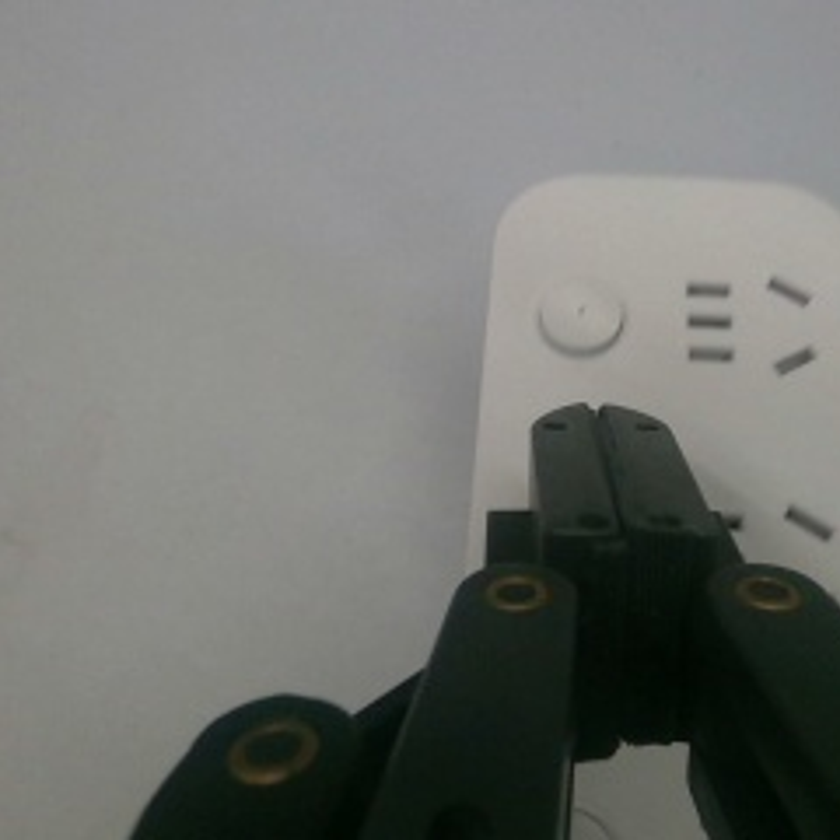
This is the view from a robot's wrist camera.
From this vantage point, how far off is the round button at (579, 320) in cm? Roughly is fine. Answer: About 13 cm
